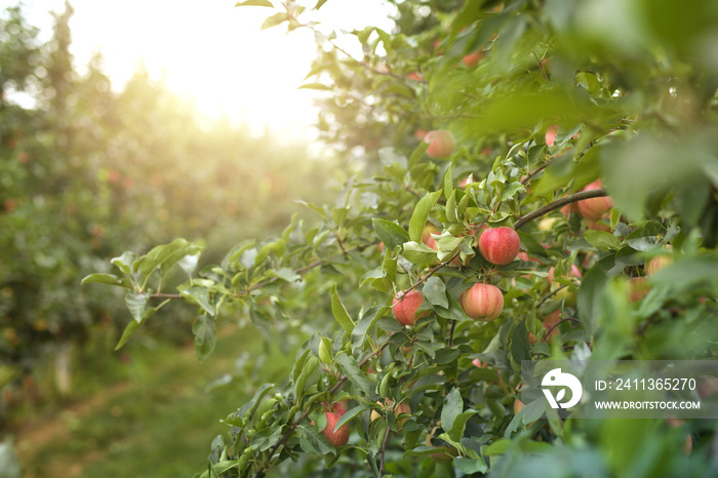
Which sits further from the lens, the ripe red apple seen at [500, 245] or pixel [573, 225]?
Answer:
pixel [573, 225]
Which sits further from the lens, pixel [677, 383] or pixel [407, 316]?
Answer:
pixel [407, 316]
Give me the depth of pixel [307, 403].
Answer:
0.975 meters
Pixel [307, 403] is how far from the ripe red apple seen at [500, 245]?
Answer:
0.460 meters
